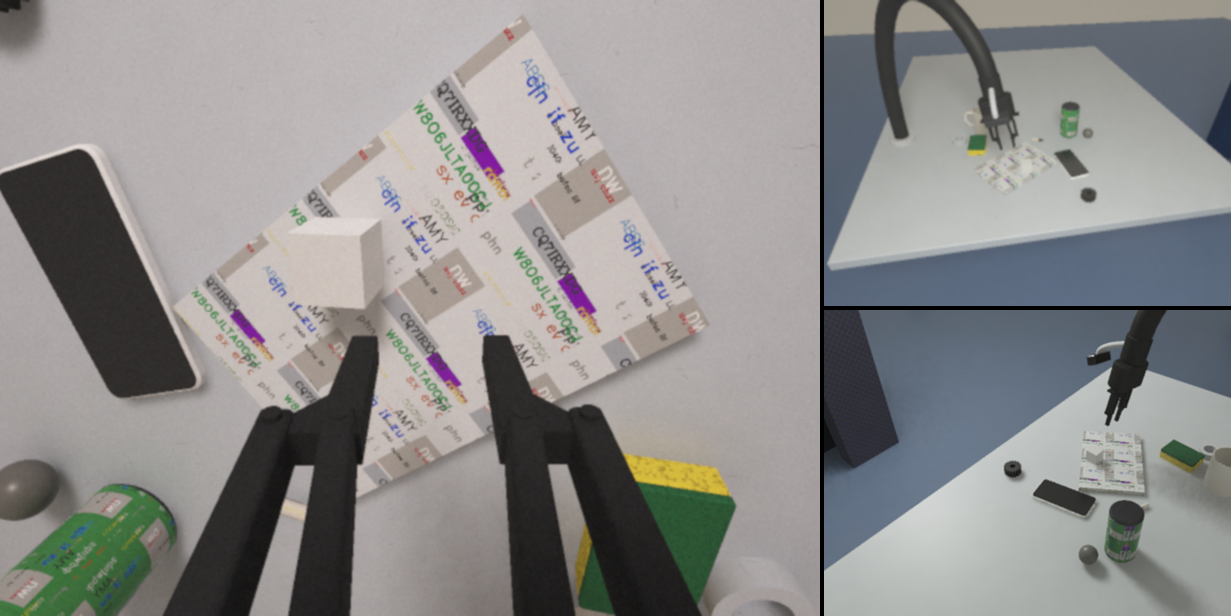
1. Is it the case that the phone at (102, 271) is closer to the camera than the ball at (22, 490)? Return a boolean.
True
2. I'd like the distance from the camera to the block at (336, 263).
20.3 centimetres.
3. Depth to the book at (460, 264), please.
22.5 centimetres.
